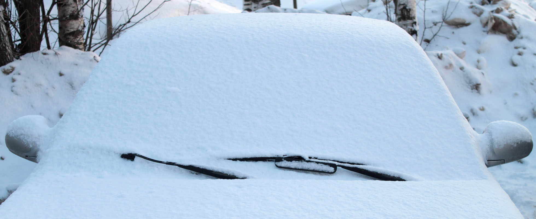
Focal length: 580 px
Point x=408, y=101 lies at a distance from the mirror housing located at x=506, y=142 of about 40 cm.
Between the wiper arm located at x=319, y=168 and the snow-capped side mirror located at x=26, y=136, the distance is 113 cm.
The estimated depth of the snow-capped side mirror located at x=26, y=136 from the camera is 222 cm.
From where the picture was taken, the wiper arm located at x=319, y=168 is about 202 cm away.
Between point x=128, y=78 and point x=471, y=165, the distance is 134 cm.
